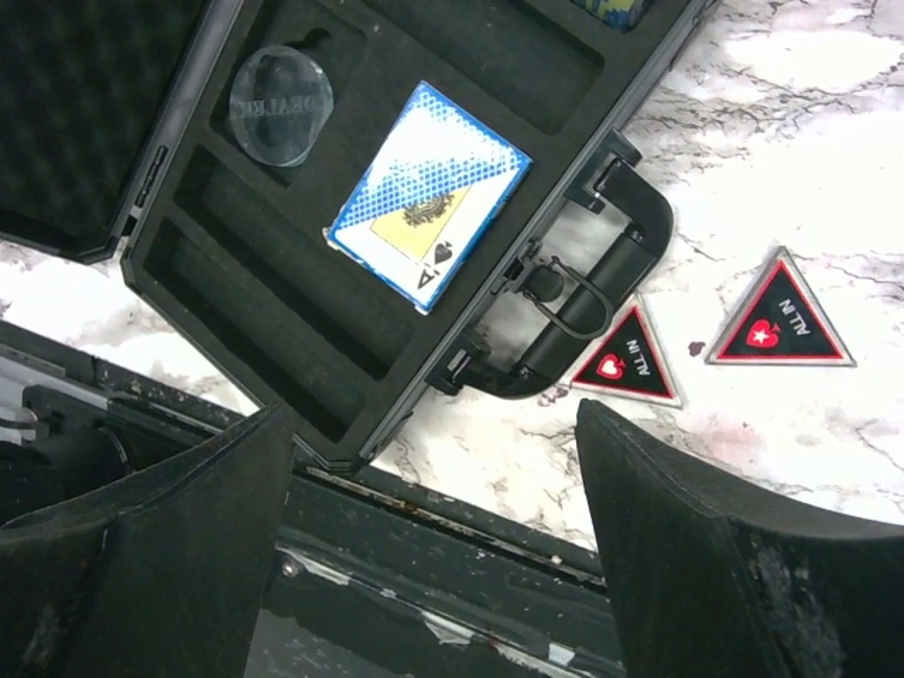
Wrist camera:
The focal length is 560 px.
Q: distance from fingertips to the red-black triangle located at <780, 325> in metres? Roughly is fine. Return JSON.
A: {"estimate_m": 0.22}
Q: Is the handle located at <610, 283> positioned less than 0.39 metres from the arm's fingertips? Return JSON.
A: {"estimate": true}
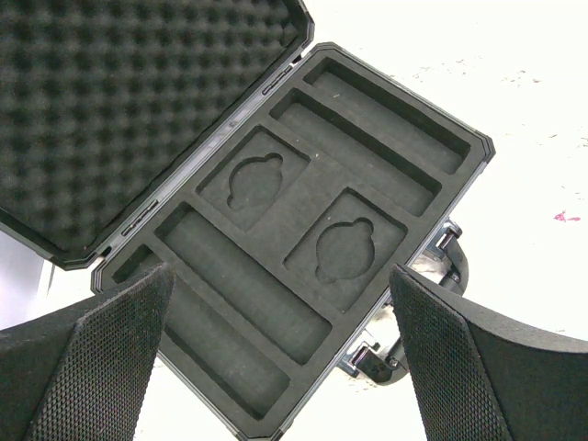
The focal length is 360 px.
Q: distance from fingertips to the foam-lined lid located at <117, 87> in metres? Roughly is fine. Return JSON.
A: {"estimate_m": 0.25}
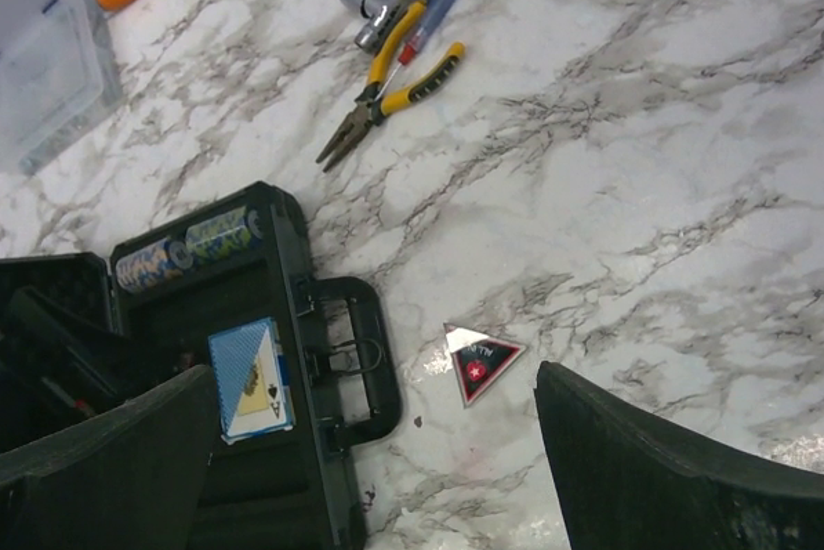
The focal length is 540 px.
Q: distance from fingertips to the handle located at <363, 303> in metres? Roughly is fine. Return JSON.
A: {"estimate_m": 0.31}
